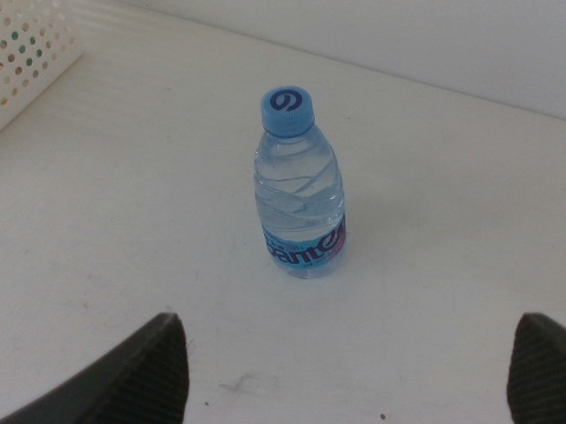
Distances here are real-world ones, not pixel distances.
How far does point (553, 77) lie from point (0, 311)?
52.4 centimetres

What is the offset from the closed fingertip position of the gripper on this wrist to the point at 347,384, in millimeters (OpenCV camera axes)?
(32, 93, 266)

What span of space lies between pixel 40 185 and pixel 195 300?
0.203 metres

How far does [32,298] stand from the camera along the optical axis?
0.450 meters

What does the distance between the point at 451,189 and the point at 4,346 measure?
39.4 cm

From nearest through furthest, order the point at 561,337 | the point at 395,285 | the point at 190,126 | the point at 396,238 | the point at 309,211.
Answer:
1. the point at 561,337
2. the point at 309,211
3. the point at 395,285
4. the point at 396,238
5. the point at 190,126

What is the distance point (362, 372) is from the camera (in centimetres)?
38.8

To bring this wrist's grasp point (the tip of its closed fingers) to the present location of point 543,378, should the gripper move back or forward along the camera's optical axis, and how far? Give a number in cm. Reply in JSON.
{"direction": "back", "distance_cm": 1.9}

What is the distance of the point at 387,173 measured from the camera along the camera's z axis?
19.78 inches

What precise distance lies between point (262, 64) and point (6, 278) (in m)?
0.337

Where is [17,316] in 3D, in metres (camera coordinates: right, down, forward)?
(-0.211, 0.083, 0.442)

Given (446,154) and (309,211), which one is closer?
(309,211)

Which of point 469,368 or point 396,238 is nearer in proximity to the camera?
point 469,368

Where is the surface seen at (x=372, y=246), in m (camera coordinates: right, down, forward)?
(0.077, 0.030, 0.455)

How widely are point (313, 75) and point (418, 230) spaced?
0.229m

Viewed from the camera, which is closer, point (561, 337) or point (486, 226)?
point (561, 337)

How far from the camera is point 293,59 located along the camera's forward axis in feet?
2.002

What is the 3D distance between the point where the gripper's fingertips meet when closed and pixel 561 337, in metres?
0.043

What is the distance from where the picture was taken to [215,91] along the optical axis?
58.6 cm

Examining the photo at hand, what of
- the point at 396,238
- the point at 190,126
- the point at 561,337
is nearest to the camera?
the point at 561,337

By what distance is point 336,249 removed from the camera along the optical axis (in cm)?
41.7

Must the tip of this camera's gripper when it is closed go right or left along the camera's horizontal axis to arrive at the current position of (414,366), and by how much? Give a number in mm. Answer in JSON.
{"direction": "right", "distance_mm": 82}

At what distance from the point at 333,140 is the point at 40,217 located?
0.921 feet

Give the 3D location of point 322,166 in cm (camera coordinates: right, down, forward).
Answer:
(2.5, -2.9, 34.2)

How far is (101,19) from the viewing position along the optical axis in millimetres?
676

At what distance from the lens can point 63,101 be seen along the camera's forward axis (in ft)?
1.937

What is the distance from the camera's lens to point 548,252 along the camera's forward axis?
1.425 ft
